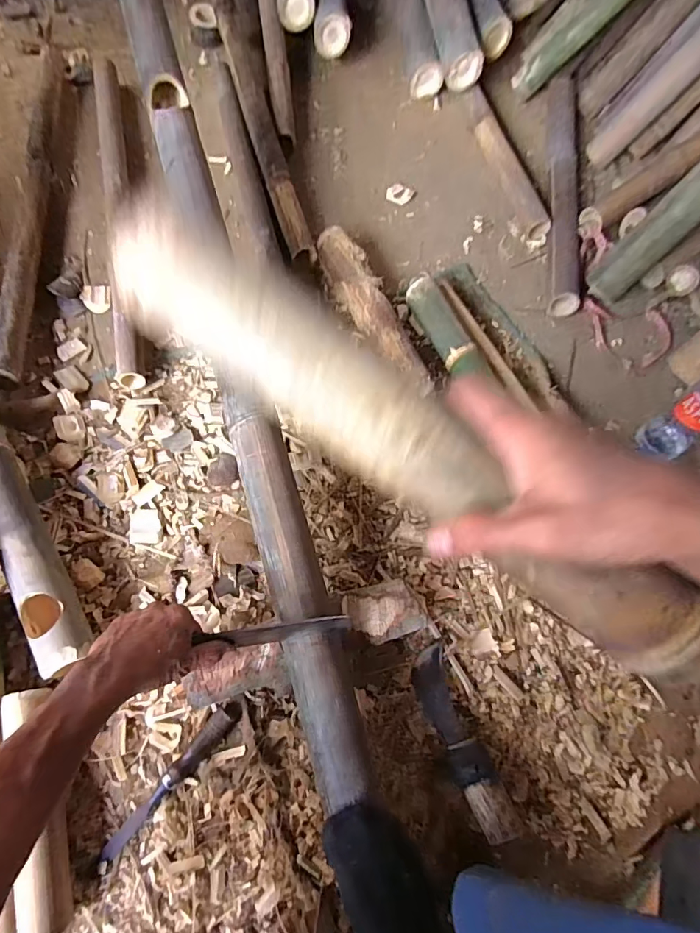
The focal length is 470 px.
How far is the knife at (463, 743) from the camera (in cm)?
59.4
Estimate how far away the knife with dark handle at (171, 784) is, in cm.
57.5
